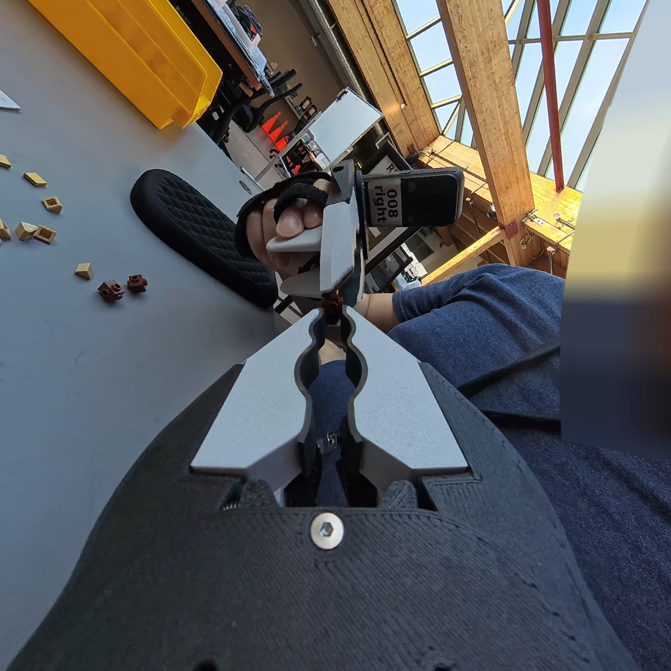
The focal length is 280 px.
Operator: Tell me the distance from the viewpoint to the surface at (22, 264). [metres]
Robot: 0.154 m.
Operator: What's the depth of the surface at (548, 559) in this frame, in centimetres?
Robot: 5.0 cm.
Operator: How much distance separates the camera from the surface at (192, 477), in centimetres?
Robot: 6.3 cm.
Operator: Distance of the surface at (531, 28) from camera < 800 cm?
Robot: Yes.
